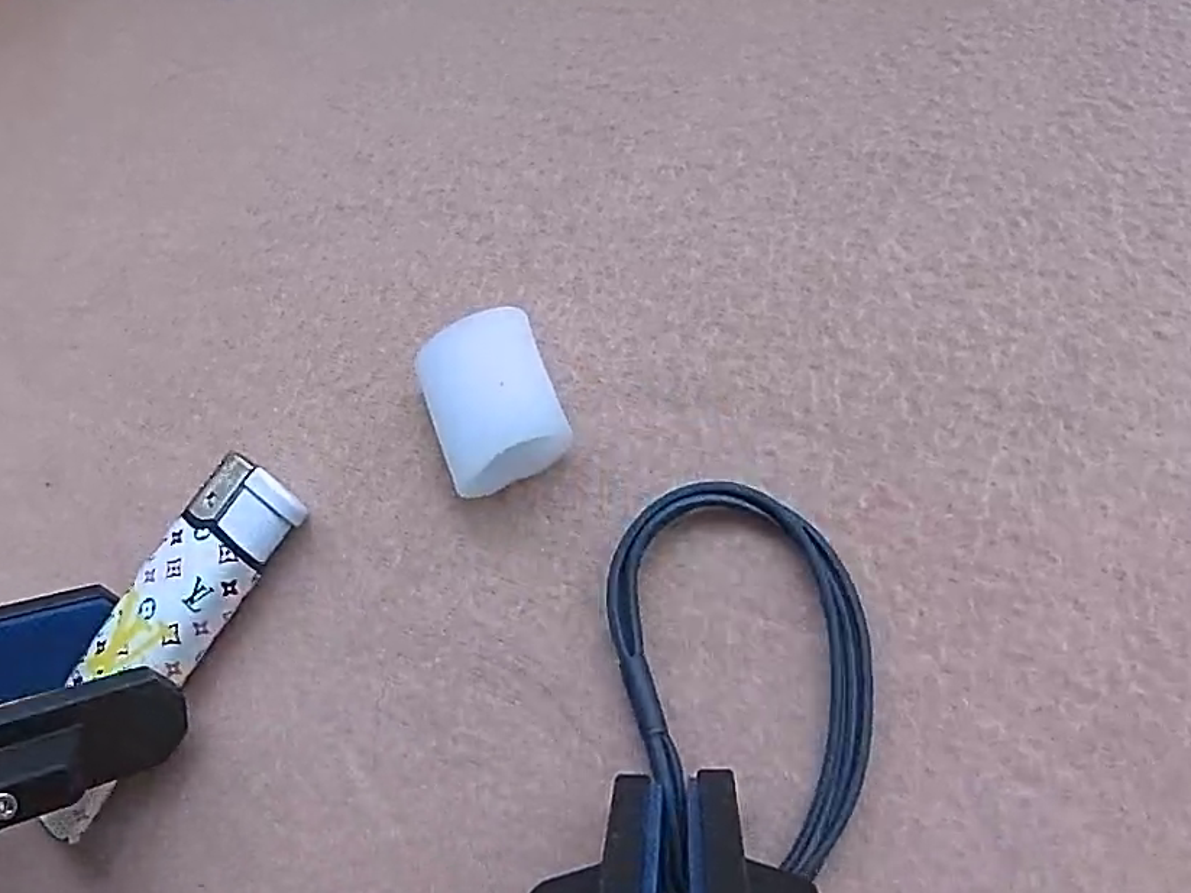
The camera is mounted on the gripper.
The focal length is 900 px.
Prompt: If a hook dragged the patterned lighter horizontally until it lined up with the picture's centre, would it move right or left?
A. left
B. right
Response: B.

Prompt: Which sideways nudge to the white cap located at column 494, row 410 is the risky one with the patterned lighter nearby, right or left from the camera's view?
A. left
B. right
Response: A.

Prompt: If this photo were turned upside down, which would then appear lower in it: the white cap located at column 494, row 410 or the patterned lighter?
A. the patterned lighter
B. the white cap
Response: B.

